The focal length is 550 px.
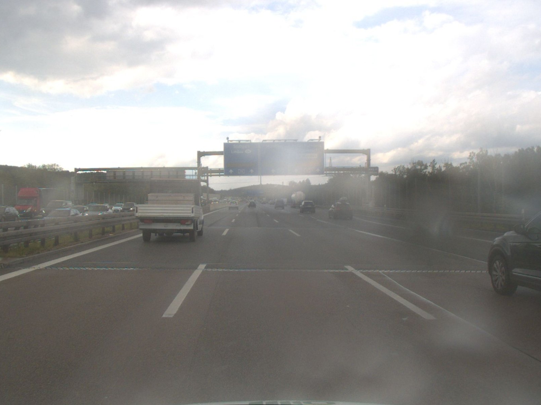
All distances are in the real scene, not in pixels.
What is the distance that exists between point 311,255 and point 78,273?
6.48 m

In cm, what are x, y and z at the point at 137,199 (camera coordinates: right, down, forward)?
(-435, -9, 1774)

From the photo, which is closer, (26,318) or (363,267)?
(26,318)

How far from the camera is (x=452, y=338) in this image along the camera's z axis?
237 inches

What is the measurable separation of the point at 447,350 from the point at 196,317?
10.2 feet

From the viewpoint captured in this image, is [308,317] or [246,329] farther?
[308,317]

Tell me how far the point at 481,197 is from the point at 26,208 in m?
45.7

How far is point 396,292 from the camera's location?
918 cm

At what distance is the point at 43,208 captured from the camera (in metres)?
61.4

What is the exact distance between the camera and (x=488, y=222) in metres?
36.9

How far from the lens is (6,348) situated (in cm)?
540

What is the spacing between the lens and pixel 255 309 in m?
7.42

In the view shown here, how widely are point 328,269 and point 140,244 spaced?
26.6 ft

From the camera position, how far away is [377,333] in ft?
20.5

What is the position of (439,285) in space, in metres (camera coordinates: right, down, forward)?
(3.06, 1.43, 9.95)

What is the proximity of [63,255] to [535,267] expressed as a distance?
1135 centimetres

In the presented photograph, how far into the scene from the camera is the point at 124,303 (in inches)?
312

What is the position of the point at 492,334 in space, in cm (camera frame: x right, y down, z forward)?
(253, 143, 626)

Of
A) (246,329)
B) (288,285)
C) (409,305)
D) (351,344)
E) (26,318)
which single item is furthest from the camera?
(288,285)

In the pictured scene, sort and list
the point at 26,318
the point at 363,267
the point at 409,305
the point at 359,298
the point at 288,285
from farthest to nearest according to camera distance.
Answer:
the point at 363,267
the point at 288,285
the point at 359,298
the point at 409,305
the point at 26,318

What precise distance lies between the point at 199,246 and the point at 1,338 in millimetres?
12232

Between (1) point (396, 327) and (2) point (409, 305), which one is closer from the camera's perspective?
(1) point (396, 327)

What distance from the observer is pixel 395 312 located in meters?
7.56
